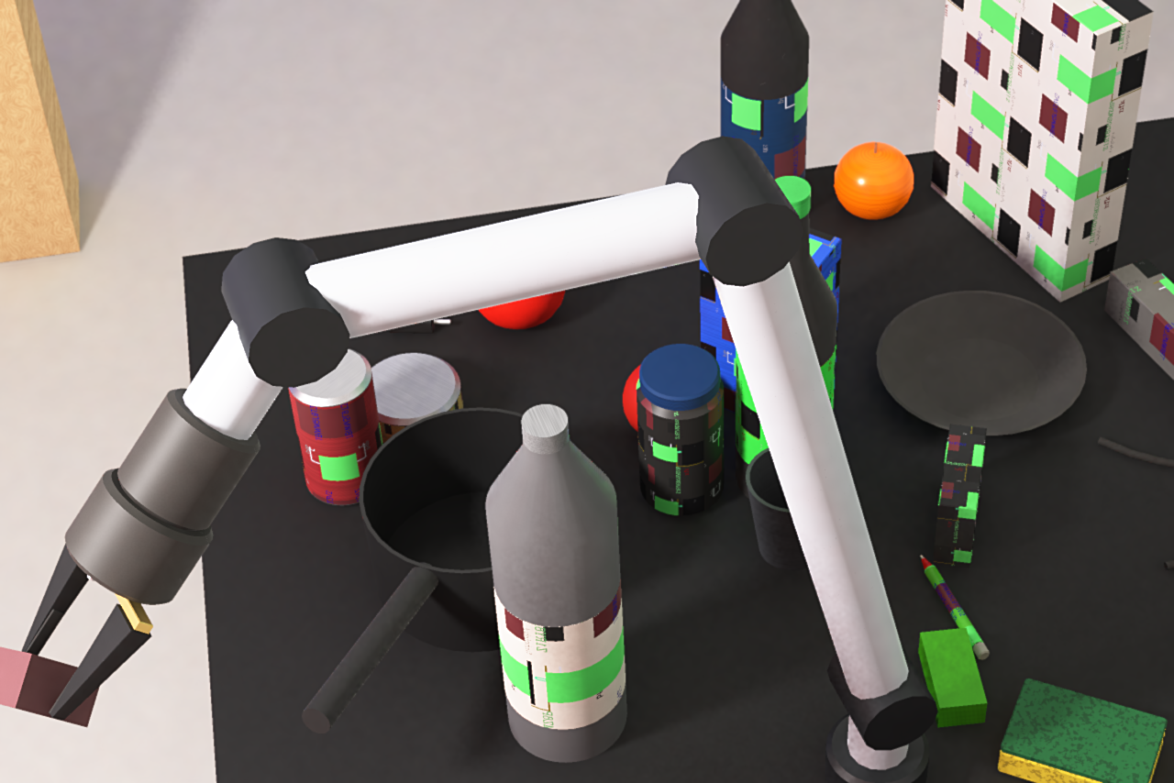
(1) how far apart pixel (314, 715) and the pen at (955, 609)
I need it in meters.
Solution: 0.50 m
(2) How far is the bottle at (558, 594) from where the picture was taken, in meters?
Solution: 1.56 m
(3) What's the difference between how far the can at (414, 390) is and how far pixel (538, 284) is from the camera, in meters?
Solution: 0.68 m
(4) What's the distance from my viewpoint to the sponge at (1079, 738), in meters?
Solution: 1.65 m
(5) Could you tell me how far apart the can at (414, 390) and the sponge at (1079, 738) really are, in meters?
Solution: 0.61 m
